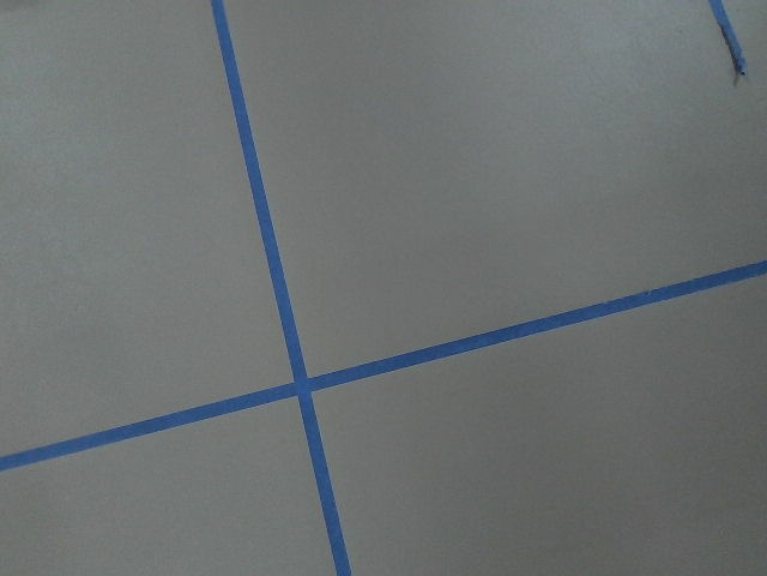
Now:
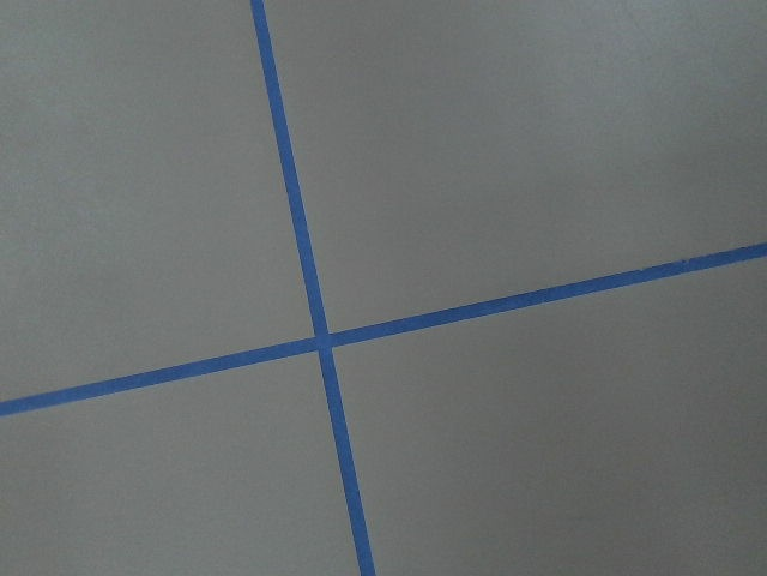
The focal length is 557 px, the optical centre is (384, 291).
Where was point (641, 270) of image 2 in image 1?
[606, 303]
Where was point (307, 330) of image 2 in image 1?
[287, 376]
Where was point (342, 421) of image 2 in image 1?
[323, 463]
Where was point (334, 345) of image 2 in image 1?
[314, 389]
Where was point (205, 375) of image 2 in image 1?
[189, 423]
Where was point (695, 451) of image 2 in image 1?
[667, 478]
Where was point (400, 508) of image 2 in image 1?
[383, 546]
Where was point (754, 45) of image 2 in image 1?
[704, 81]
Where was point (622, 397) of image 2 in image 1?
[593, 428]
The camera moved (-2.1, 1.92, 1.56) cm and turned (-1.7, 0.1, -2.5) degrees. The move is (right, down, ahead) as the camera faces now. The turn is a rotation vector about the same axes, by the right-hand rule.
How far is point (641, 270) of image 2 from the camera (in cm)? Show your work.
Same point in image 1: (606, 303)
Lens distortion: small
With the camera's turn undone = (606, 303) rotated by (1.7, -0.1, 2.5) degrees = (604, 296)
Parallax in x = 604 − 641 = -37 px
Pixels from centre = 604 − 384 = 220 px
Depth = (focal length × move right − pixels from centre × move ahead) ÷ parallax = (557 × (-2.1) − 220 × 1.56) ÷ (-37) = (-1169.7 − 343.2) ÷ (-37) = -1512.9 ÷ (-37) = 40.9 cm
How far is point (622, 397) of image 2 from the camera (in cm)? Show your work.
Same point in image 1: (593, 428)
Lens distortion: small
With the camera's turn undone = (593, 428) rotated by (1.7, -0.1, 2.5) degrees = (585, 419)
Parallax in x = 585 − 622 = -37 px
Pixels from centre = 585 − 384 = 201 px
Depth = (focal length × move right − pixels from centre × move ahead) ÷ parallax = (557 × (-2.1) − 201 × 1.56) ÷ (-37) = (-1169.7 − 313.56) ÷ (-37) = -1483.26 ÷ (-37) = 40.1 cm
